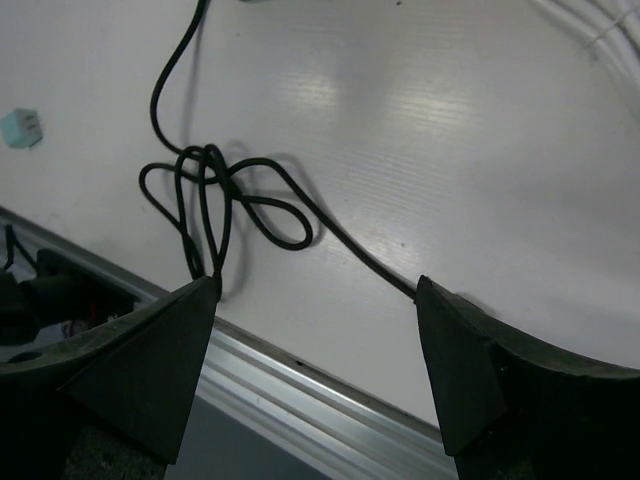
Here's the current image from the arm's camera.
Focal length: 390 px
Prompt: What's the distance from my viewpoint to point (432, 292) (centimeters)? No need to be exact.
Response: 12 centimeters

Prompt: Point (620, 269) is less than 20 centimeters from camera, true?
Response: Nope

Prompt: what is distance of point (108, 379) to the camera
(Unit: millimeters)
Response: 79 millimeters

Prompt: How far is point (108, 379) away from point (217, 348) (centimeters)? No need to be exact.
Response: 36 centimeters

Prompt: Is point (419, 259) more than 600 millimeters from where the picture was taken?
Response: Nope

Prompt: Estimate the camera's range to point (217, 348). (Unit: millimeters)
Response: 424 millimeters

